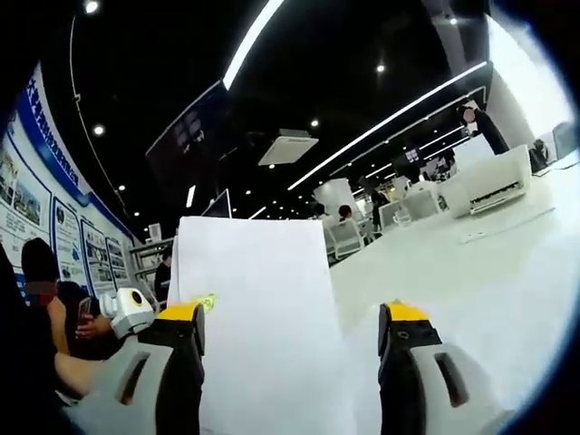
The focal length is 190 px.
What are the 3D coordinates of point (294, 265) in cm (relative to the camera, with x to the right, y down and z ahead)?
(0.5, 6.1, 24.7)

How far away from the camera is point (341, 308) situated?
0.971 ft

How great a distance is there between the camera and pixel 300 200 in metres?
5.663

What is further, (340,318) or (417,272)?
(417,272)

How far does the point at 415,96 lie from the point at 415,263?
14.954 feet

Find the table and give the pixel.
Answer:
[471,272]

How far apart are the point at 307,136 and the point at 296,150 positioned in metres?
0.387

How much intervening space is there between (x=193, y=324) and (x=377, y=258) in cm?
55.6

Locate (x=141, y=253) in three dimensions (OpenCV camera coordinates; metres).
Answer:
(-4.375, 0.986, 4.318)

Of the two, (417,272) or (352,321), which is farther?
(417,272)

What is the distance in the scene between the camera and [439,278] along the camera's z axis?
0.733ft

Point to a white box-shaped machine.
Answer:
[494,186]

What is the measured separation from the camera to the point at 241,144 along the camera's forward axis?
2.126 feet

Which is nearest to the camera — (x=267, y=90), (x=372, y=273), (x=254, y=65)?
(x=372, y=273)

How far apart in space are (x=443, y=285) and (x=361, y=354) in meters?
0.165

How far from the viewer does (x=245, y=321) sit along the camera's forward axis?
198mm

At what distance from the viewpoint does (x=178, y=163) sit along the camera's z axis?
2.418ft

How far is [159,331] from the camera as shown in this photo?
64 mm

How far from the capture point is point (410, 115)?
12.033 ft
